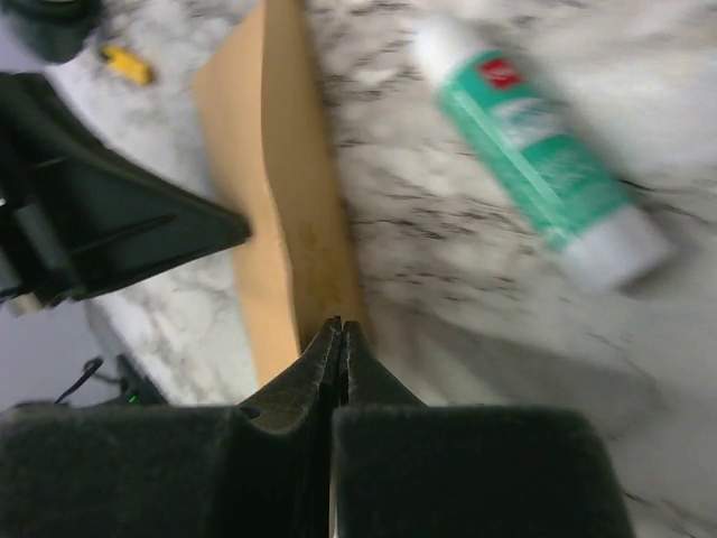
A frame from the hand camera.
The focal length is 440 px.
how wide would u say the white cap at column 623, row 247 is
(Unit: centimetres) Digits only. 1.4
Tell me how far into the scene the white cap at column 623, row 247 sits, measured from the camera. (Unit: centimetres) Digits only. 8.8
